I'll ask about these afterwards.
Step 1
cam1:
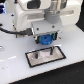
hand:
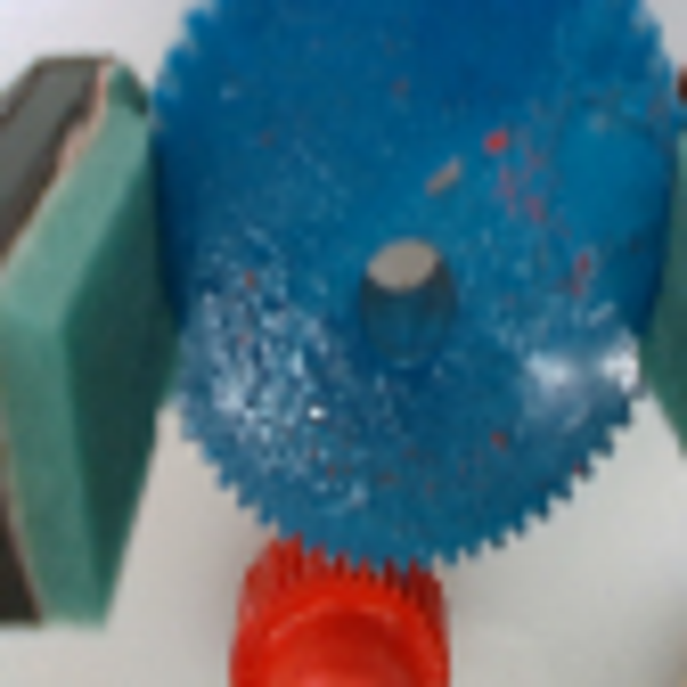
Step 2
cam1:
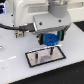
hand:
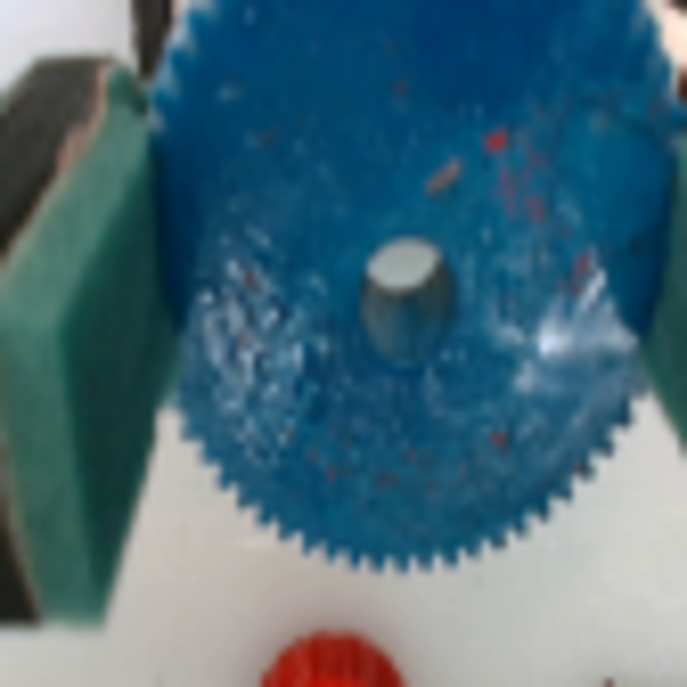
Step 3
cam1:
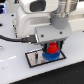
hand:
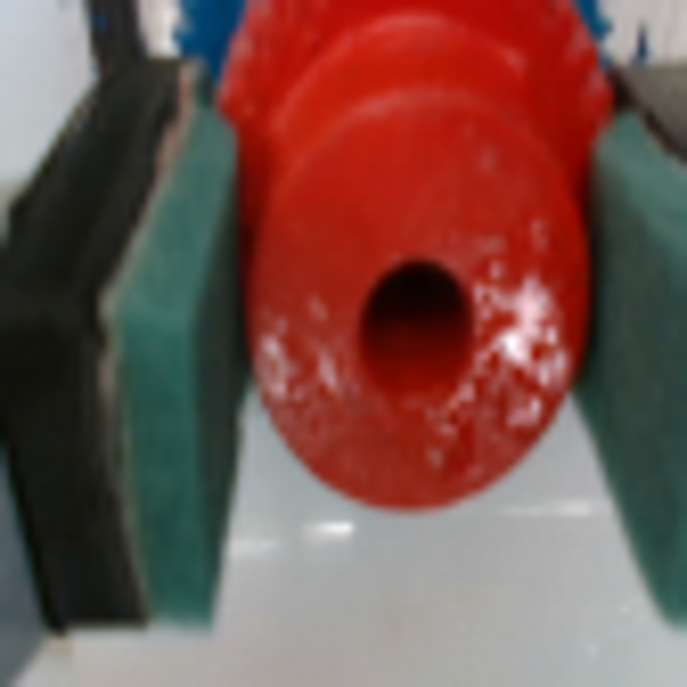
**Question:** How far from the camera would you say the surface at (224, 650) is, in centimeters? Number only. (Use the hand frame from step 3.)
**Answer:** 41.9

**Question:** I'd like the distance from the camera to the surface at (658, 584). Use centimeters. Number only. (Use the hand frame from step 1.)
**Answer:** 40.3

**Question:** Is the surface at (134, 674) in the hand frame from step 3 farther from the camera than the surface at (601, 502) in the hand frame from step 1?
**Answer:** yes

